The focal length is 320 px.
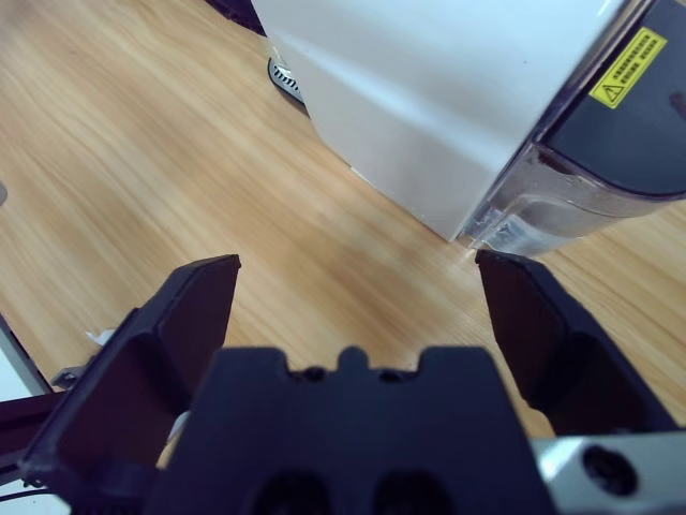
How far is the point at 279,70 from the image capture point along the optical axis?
0.331 m

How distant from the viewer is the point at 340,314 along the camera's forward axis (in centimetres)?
30.3

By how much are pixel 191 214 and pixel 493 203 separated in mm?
297

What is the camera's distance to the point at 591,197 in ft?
0.461

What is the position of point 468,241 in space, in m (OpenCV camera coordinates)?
(0.110, -0.029, 0.299)

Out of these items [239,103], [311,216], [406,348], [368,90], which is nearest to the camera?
[368,90]

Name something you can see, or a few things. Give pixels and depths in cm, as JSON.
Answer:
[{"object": "yellow warning sticker", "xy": [624, 67], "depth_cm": 13.4}]

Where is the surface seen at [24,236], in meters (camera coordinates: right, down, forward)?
(-0.388, -0.043, 0.366)

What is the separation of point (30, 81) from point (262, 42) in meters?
0.334

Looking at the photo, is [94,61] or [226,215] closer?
[226,215]

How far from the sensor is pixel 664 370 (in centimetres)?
26.0

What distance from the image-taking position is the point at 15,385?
0.339 meters

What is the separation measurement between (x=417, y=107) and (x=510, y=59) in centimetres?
5.6

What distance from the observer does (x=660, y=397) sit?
0.257 m

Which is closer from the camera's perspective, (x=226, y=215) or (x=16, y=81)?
(x=226, y=215)

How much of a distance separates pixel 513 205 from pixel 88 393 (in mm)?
205

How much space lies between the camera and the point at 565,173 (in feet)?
0.451

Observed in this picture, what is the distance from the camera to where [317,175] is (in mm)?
329
